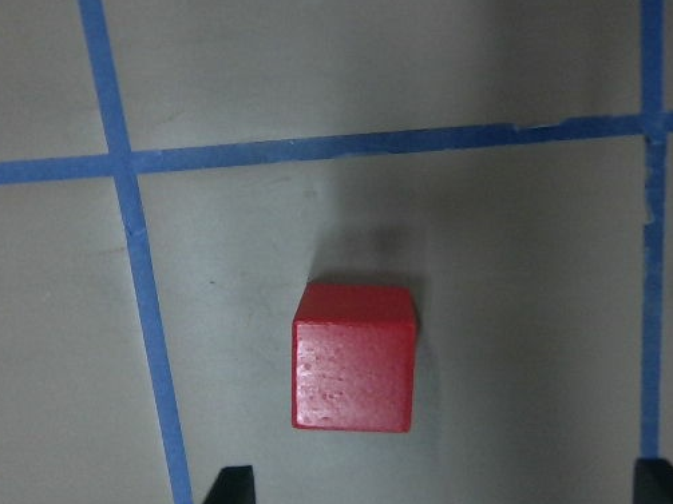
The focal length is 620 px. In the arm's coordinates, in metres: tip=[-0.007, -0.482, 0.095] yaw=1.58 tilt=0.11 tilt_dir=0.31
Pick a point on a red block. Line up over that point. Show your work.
Red block: at (355, 374)
Going straight down, the gripper lands at: (417, 353)
Gap right in the picture ≈ -0.024 m
Gap up in the picture ≈ -0.007 m
Picture right, in the arm's axes = (cos(yaw), sin(yaw)) = (cos(1.58), sin(1.58)) = (-0.009, 1.000)
Picture up, in the arm's axes = (-sin(yaw), cos(yaw)) = (-1.000, -0.009)
Move = gap right × picture right + gap up × picture up = -0.024 × (-0.009, 1.000) + (-0.007) × (-1.000, -0.009) = (0.007, -0.024) m
Goal = tip + move = (-0.007, -0.482) + (0.007, -0.024) = (0.000, -0.506) m
Distance to move = √(0.007² + (-0.024)²) = 0.025 m
Lined up before moving (within 0.02 m)? 0.025 ≥ 0.02, so no
